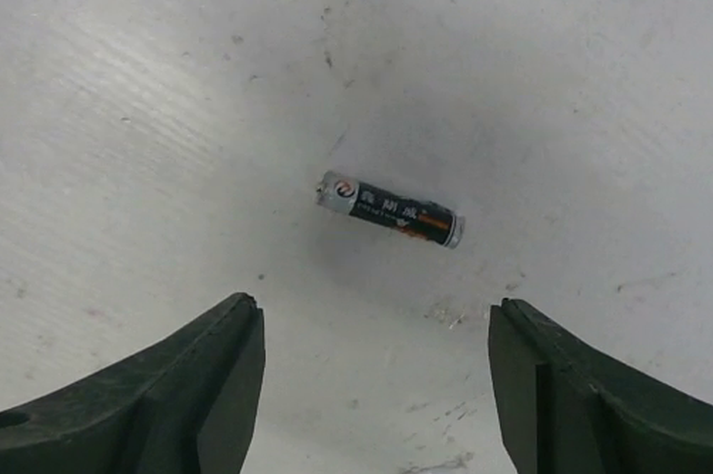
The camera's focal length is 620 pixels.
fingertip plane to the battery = 1.3 in
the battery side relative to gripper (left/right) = right
